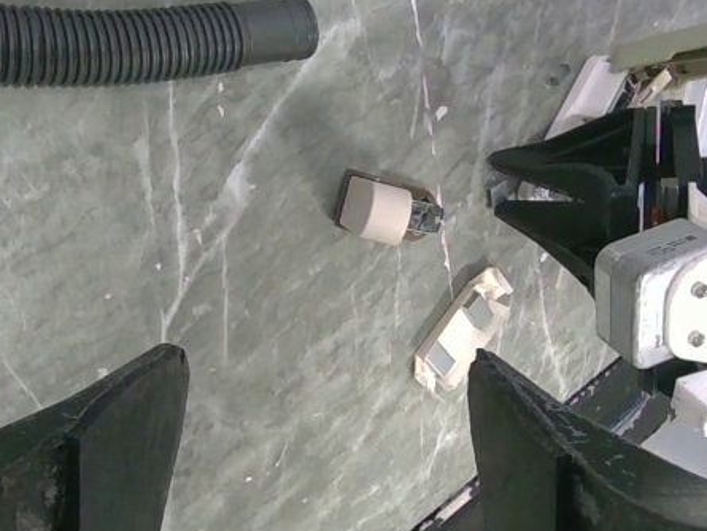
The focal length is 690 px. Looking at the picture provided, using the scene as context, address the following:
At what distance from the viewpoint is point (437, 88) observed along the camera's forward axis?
1.142ft

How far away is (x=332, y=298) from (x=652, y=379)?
6.18 inches

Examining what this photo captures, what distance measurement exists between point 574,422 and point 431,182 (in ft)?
0.893

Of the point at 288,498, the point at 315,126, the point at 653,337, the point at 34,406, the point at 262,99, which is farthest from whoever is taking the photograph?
the point at 288,498

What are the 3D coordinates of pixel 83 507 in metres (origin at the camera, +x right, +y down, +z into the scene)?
(-0.037, 0.033, 0.092)

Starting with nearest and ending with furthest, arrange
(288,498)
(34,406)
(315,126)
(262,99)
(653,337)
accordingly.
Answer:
(653,337)
(34,406)
(262,99)
(315,126)
(288,498)

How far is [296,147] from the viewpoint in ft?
0.999

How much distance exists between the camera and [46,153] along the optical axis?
0.788 feet

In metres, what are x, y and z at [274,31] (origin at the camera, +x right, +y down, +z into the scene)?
(-0.030, -0.087, 0.256)

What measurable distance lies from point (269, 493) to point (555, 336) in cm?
23.8

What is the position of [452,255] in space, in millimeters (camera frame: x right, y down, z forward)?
(56, -6, 391)

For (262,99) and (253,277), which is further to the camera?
(253,277)

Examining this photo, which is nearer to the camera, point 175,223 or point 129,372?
point 129,372

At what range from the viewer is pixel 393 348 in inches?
15.02

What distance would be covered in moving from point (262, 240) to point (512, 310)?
0.200m

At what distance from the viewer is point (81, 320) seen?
0.265 metres

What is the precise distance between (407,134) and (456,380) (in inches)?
6.48

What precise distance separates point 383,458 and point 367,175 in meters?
0.172

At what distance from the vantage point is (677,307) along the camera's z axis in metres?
0.224

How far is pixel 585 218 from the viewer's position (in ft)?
1.125

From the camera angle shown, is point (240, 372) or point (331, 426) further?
point (331, 426)

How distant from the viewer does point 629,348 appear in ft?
0.766

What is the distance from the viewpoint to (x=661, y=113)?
32.2 centimetres
